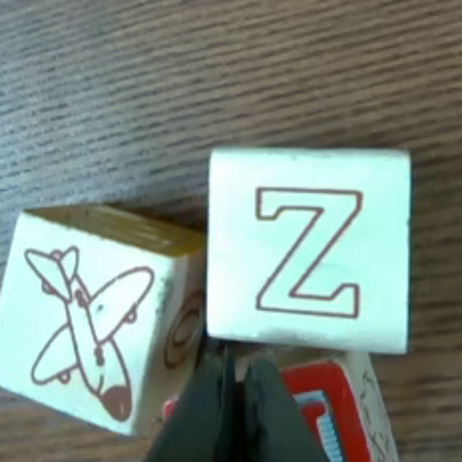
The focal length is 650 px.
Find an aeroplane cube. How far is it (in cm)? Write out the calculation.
Position in the image: (100, 301)
Endpoints: (0, 292), (199, 339)
Apparent span = sqrt((199 - 0)^2 + (339 - 292)^2) = 204 px
Real span: about 3.5 cm
Depth = focal length * real span / apparent span = 650 * 3.5 / 204 = 11.2 cm
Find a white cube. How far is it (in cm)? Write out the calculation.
Position in the image: (309, 206)
Endpoints: (210, 248), (407, 251)
Apparent span = sqrt((407 - 210)^2 + (251 - 248)^2) = 197 px
Real span: about 2.9 cm
Depth = focal length * real span / apparent span = 650 * 2.9 / 197 = 9.6 cm
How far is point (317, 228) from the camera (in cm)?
9.5
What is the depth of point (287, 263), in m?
0.096
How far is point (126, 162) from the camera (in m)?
0.135
